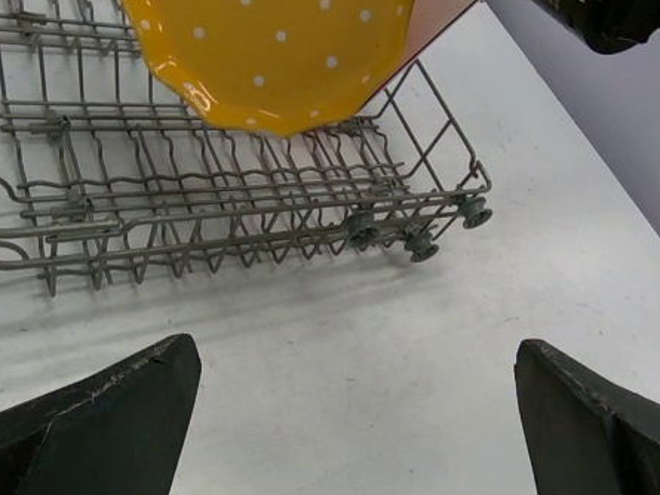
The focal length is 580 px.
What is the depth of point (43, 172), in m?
0.446
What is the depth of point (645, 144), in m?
0.838
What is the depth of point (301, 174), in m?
0.566
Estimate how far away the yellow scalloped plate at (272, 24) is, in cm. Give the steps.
True span ≈ 18.2 cm
Edges: (135, 30), (407, 30)
Apparent span = 407 - 135 = 272 px
Distance from the camera = focal length * true span / apparent span = 580 * 18.2 / 272 = 38.8 cm
